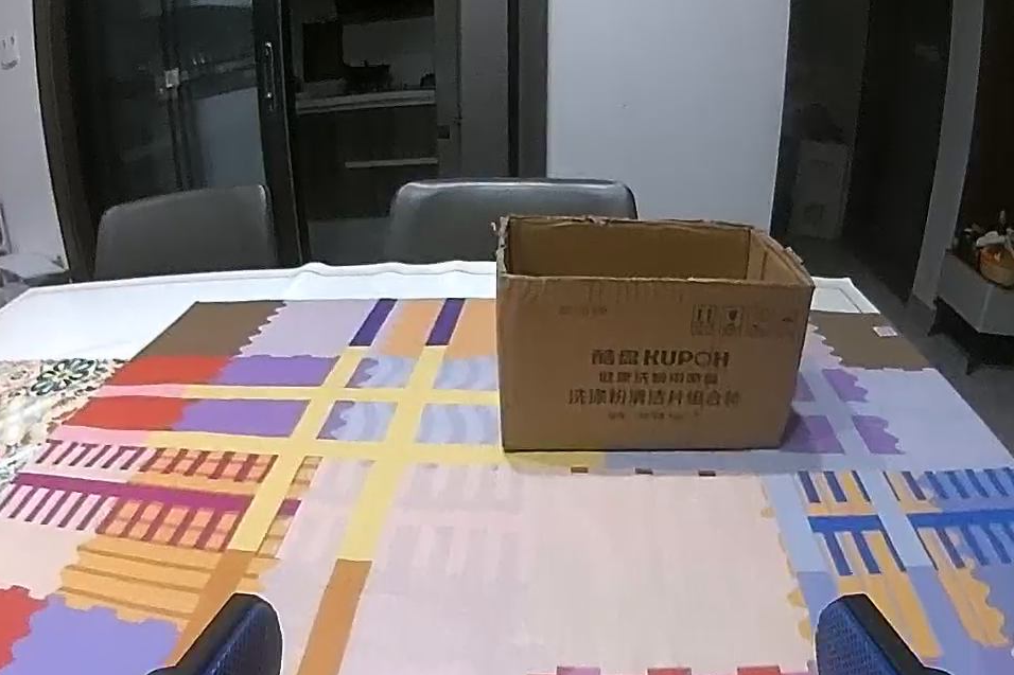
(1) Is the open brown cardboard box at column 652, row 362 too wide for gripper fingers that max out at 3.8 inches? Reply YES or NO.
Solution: YES
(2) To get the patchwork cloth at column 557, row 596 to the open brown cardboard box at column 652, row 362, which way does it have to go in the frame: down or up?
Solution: up
